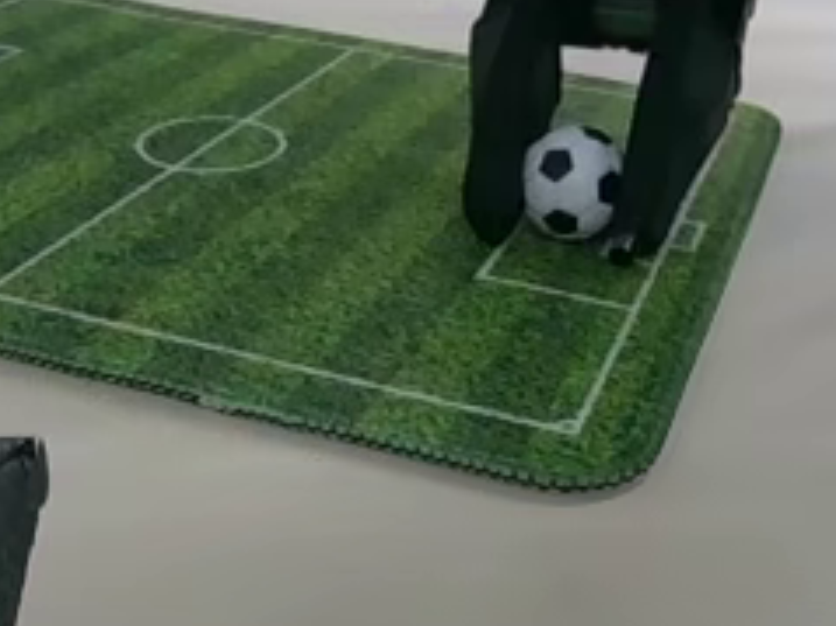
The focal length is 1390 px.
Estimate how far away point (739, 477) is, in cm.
20.1
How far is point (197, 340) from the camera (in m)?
0.224
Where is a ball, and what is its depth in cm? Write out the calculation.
Pixel: (575, 187)
Edges: (560, 237), (578, 127)
Apparent span = sqrt((578 - 560)**2 + (237 - 127)**2) = 111 px
Actual span ~ 2.1 cm
Distance = focal length * actual span / apparent span = 1390 * 2.1 / 111 = 26.3 cm
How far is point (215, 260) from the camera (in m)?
0.250
